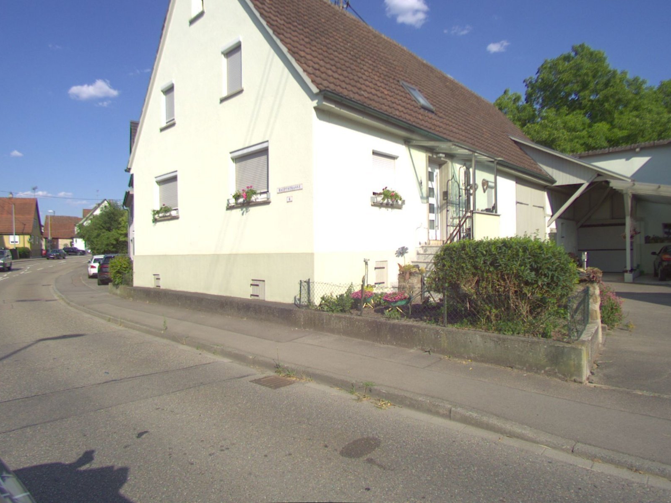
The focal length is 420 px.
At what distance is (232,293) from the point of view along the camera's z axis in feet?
32.2

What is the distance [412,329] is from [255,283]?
3.88m

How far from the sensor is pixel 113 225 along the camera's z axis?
143 ft

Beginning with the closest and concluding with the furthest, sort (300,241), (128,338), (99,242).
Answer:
(300,241), (128,338), (99,242)

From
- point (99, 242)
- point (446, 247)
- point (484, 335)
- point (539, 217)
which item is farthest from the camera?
point (99, 242)

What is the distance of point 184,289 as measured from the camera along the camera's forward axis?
1135 cm

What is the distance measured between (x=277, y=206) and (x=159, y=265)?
5720 millimetres

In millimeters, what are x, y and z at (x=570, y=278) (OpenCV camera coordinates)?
(2916, 326, 5310)

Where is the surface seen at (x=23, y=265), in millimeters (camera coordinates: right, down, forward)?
(-47158, 2128, 61473)

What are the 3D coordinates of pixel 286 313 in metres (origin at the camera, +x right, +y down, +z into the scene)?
(-1.00, 1.22, 8.49)

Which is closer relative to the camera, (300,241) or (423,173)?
(300,241)

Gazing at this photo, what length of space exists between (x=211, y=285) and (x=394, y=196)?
5.03 metres

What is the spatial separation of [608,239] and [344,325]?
19.5 m

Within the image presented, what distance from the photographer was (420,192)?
35.7ft

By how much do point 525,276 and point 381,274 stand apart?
4425mm

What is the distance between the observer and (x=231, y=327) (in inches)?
360

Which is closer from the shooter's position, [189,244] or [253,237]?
[253,237]

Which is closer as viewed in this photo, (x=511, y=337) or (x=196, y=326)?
(x=511, y=337)

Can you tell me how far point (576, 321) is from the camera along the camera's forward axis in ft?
17.4

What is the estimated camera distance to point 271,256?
29.1 feet

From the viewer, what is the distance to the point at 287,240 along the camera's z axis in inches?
335

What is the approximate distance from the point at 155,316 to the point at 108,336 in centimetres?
204

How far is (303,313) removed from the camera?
26.5ft
